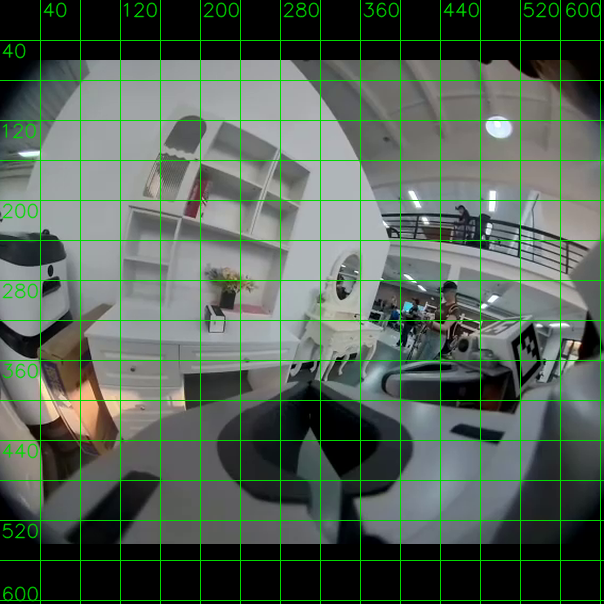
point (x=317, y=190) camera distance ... 136 cm
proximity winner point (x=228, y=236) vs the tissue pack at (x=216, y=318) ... The tissue pack at (x=216, y=318)
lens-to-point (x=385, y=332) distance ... 427 cm
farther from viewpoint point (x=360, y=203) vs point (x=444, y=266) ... Point (x=444, y=266)
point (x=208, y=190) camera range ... 77 cm
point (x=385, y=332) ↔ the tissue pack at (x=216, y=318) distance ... 461 cm
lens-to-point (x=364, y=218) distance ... 186 cm
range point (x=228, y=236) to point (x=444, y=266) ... 471 cm
